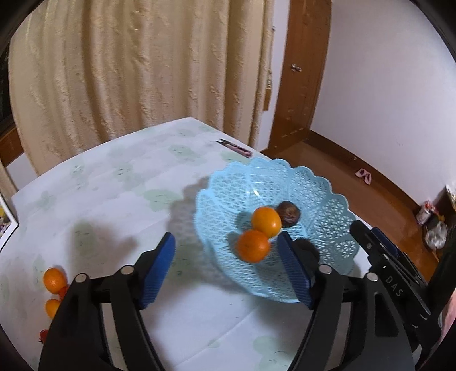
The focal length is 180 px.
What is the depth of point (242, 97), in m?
0.828
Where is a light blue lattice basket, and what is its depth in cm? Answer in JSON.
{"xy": [236, 189], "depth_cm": 26.5}
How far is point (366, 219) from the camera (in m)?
1.291
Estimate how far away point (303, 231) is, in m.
0.242
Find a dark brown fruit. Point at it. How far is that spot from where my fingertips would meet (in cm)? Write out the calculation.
Where the fingertips would meet: pixel (225, 234), depth ≈ 13.1 cm
Dark brown fruit: pixel (288, 213), depth ≈ 23.4 cm
Ahead = object depth - fingertip depth = 23.4 - 13.1 = 10.3 cm
Right of the fingertips ≈ 8.8 cm
Down from the fingertips ≈ 0.0 cm
Straight-line distance = √(ahead² + right² + down²) = √(10.3² + 8.8² + 0.0²) = 13.5 cm
